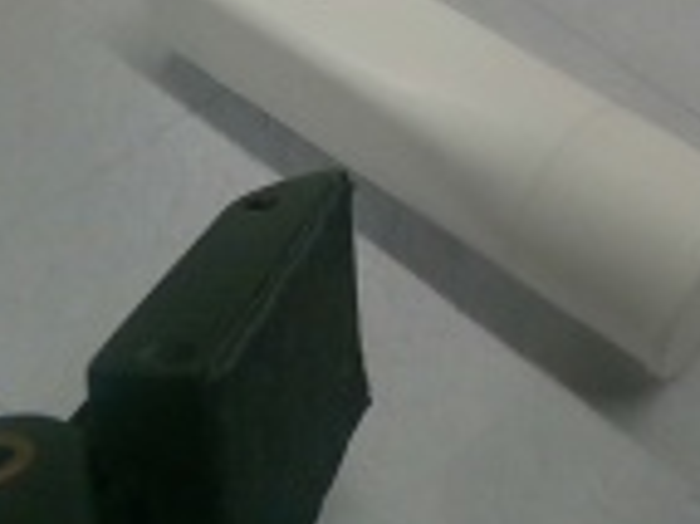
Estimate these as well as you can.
Give me the depth of the white tube at pixel <452, 124>. (in centimeters) Answer: It's 12.4 centimeters away.
Between the spot at <687, 213> and the spot at <2, 281>, which is at greater depth? Answer: It would be the spot at <2, 281>.
For this photo, is the spot at <526, 335> or the spot at <178, 359> closer to the camera? Answer: Going with the spot at <178, 359>.
Need the camera-distance difference: the spot at <575, 242> minus the spot at <144, 433>. (in centimeters) Answer: Around 4.6 centimeters, I think.
distance camera the spot at <462, 301>
(in centimeters) Answer: Maybe 13.5 centimeters.
